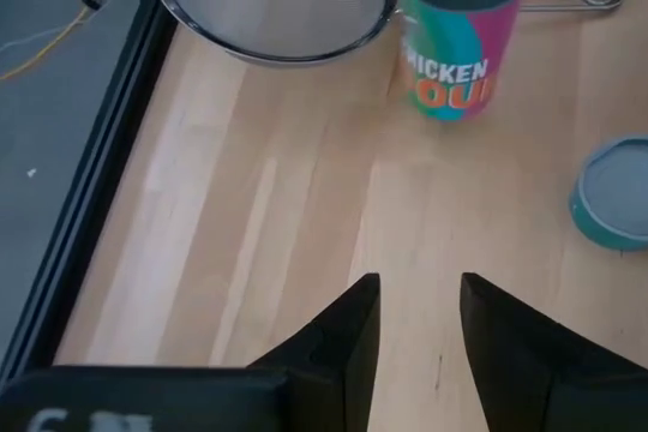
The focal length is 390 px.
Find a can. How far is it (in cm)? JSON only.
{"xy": [457, 30], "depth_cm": 19.0}
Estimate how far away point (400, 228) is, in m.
0.278
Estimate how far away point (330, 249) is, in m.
0.287
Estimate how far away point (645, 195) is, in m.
0.223
